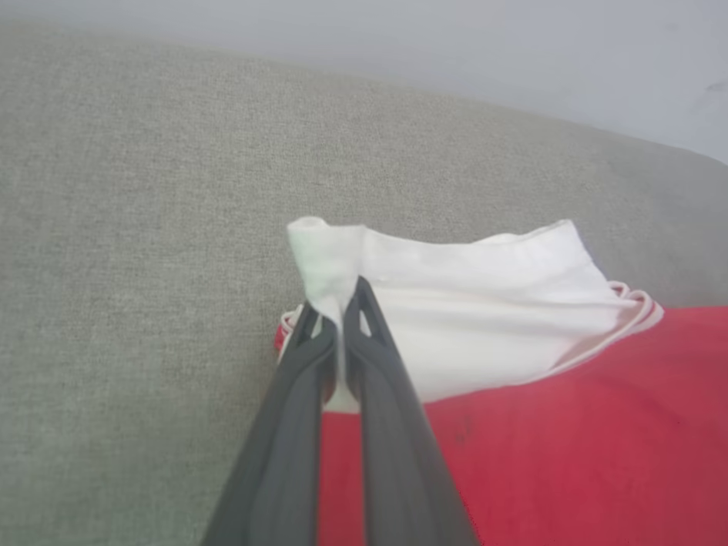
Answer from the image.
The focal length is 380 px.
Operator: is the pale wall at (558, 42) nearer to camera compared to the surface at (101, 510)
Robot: No
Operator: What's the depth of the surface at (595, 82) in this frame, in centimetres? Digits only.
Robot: 57.0
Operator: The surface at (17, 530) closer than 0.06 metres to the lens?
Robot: No
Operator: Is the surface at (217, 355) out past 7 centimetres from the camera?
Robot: Yes
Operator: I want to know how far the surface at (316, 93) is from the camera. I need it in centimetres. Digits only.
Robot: 28.9
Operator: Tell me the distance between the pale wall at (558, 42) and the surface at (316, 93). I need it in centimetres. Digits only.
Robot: 40.9
